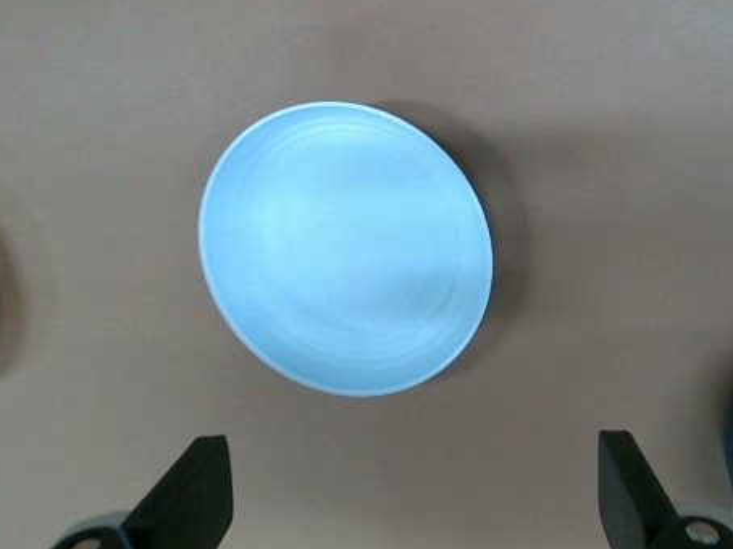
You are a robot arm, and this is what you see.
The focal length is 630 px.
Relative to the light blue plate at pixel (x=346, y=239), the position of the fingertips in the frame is lower.
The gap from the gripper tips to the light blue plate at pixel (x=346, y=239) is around 26.9 cm.
